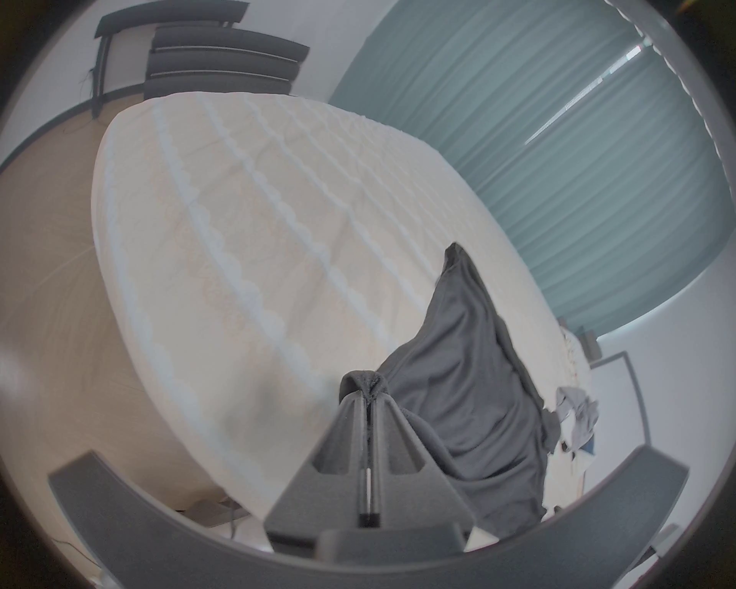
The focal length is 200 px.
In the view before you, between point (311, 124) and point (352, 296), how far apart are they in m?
0.35

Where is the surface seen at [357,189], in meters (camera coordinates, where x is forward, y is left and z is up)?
(0.272, 0.014, 0.154)

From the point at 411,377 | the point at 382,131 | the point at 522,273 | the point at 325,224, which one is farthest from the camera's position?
the point at 522,273

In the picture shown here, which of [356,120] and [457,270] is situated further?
[356,120]

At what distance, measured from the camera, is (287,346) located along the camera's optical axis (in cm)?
13.5

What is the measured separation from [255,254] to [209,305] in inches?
2.20

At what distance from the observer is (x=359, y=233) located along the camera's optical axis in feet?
0.75

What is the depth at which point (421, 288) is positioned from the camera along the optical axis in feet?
0.81

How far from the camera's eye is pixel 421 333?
0.21m

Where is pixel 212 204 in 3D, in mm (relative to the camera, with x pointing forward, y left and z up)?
(141, 138, 81)

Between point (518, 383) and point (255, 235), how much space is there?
466 millimetres

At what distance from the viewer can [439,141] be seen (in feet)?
4.07

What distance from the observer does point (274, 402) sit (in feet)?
0.37

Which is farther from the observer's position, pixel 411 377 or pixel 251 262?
pixel 411 377

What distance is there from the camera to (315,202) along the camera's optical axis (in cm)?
21.3

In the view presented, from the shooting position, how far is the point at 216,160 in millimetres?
157

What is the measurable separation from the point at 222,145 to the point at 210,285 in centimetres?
18.8

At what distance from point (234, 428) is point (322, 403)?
6.2 centimetres

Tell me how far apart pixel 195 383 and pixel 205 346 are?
0.03 metres

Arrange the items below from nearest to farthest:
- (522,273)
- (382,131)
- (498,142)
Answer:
(382,131) → (522,273) → (498,142)

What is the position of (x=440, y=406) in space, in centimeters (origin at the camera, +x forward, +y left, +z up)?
(17.3, -7.2, -11.1)

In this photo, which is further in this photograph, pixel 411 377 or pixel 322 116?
pixel 322 116

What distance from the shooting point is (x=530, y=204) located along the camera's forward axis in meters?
1.09
